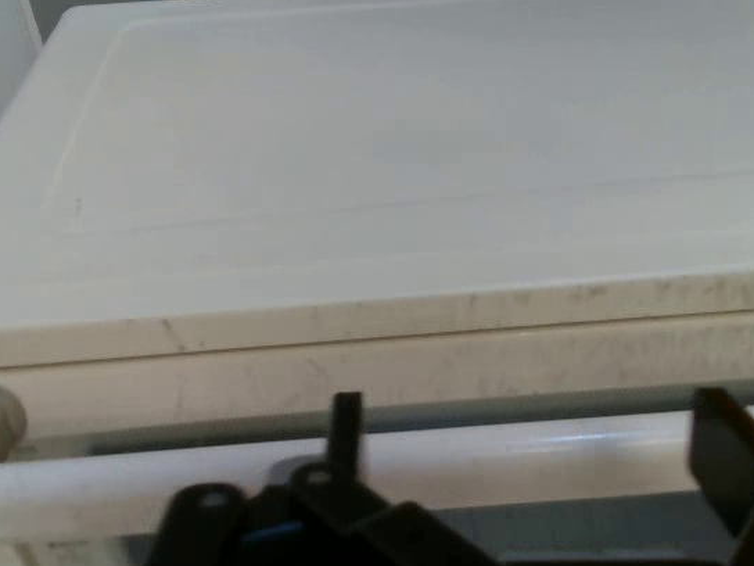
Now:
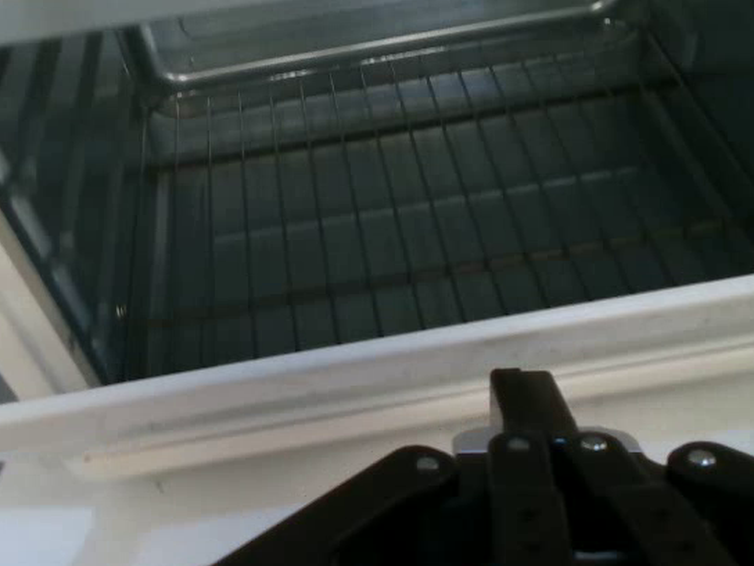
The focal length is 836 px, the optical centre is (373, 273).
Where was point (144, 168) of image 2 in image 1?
hidden
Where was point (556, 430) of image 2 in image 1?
on the gripper
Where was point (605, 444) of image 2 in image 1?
on the gripper
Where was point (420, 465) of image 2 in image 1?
on the gripper
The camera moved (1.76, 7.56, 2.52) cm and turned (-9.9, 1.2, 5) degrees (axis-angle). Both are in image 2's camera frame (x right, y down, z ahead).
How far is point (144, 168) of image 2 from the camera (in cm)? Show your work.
In image 1: hidden, so can't triangulate
Depth by eye ≈ 57.7 cm
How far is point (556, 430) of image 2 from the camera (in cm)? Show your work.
In image 1: it moves with the camera, so can't triangulate
Depth by eye ≈ 14.7 cm
